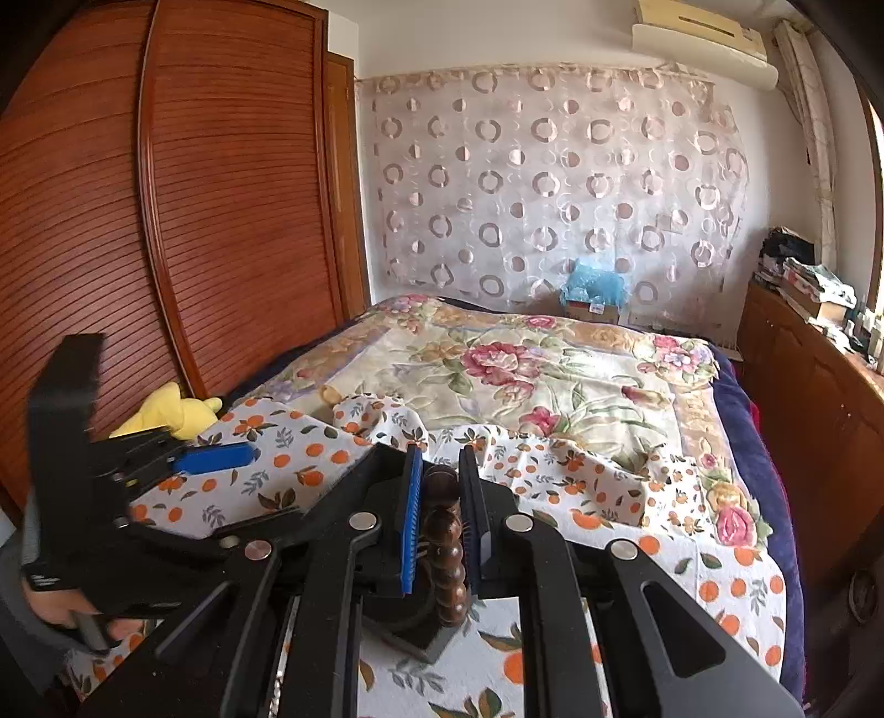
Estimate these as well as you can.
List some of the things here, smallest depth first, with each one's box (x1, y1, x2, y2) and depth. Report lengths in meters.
orange print cloth: [69, 395, 786, 718], 0.557 m
yellow plush toy: [110, 382, 222, 441], 0.562 m
floral blanket: [132, 295, 786, 718], 0.740 m
cardboard box: [565, 300, 619, 324], 1.634 m
patterned curtain: [360, 64, 749, 336], 1.734 m
blue plastic bag: [560, 258, 627, 309], 1.746 m

